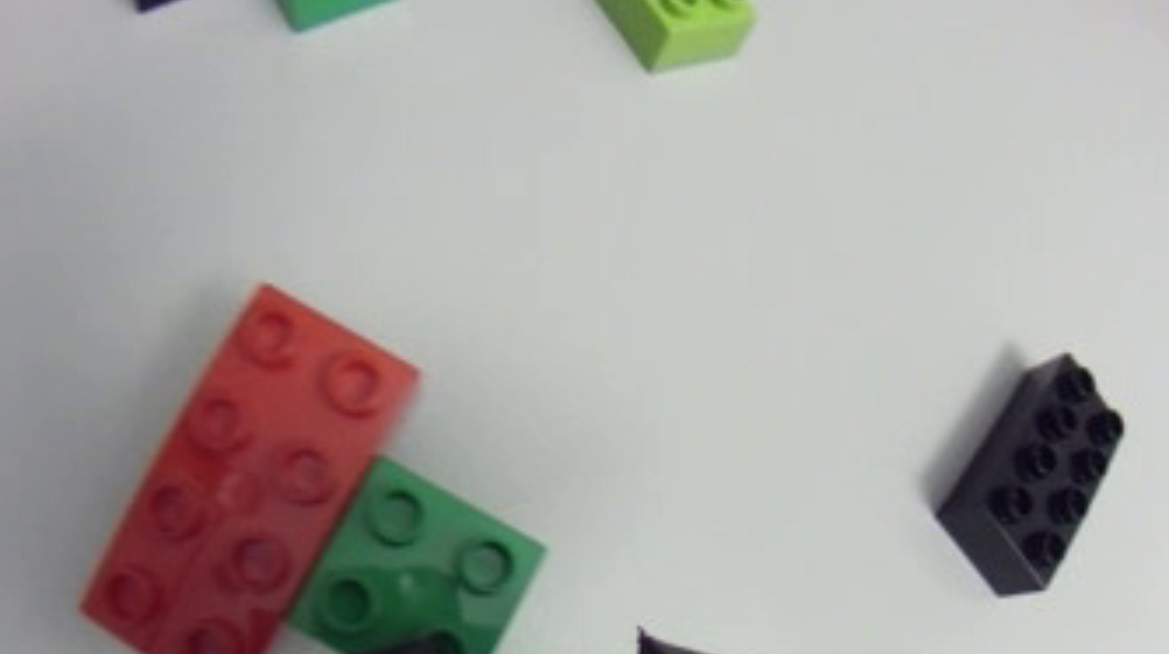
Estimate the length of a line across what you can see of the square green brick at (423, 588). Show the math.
Real span ≈ 3.0 cm
Opposite edges: (332, 539), (501, 631)
Apparent span = √((501 − 332)² + (631 − 539)²) = 192 px
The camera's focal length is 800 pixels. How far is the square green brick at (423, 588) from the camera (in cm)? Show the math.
Distance = focal length × real span / apparent span = 800 × 3.0 / 192 = 12.5 cm
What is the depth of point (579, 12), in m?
0.20
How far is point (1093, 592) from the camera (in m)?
0.20
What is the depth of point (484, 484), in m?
0.17
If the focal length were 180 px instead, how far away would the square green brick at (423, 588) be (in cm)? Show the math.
Distance = focal length × real span / apparent span = 180 × 3.0 / 192 = 2.8 cm
